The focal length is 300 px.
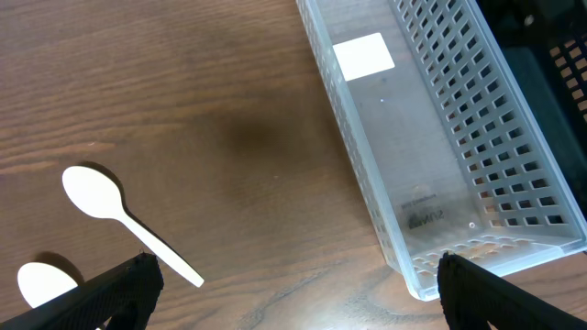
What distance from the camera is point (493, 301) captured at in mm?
69

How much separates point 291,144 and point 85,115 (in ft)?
0.724

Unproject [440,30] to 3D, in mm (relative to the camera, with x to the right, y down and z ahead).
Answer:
(133, -124, 272)

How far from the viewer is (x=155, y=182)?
0.296m

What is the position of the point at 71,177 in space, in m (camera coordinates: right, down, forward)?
(-0.222, 0.012, 0.292)

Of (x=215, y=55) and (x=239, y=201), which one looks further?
(x=215, y=55)

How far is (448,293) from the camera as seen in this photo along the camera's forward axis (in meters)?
0.089

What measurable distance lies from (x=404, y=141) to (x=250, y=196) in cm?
16.4

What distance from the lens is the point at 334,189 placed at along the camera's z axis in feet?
0.967

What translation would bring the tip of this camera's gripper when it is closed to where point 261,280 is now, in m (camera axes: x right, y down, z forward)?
(-0.031, 0.073, 0.181)

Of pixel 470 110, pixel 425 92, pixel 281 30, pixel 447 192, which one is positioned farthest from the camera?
pixel 281 30

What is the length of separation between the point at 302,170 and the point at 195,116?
125 mm

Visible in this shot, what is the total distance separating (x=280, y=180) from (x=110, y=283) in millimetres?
227

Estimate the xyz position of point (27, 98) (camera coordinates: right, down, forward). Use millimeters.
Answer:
(-290, -72, 318)

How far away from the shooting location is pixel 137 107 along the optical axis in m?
0.314

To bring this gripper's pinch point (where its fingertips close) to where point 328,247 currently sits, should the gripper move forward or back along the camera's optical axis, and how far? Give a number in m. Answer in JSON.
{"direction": "forward", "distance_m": 0.188}

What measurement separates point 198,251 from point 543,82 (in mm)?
390

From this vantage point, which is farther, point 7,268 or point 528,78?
point 528,78

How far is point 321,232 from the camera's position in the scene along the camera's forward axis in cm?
28.6

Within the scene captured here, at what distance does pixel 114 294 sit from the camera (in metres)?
0.073

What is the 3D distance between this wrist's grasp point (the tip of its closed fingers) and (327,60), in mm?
178

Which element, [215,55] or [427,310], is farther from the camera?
[215,55]

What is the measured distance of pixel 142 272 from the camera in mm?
86

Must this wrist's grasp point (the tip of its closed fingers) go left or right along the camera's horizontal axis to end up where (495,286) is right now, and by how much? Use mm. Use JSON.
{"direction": "right", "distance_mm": 48}

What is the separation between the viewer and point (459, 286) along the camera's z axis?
8.2cm

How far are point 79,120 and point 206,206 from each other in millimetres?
168

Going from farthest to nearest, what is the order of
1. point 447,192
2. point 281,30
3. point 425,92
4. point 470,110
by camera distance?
point 281,30, point 425,92, point 447,192, point 470,110
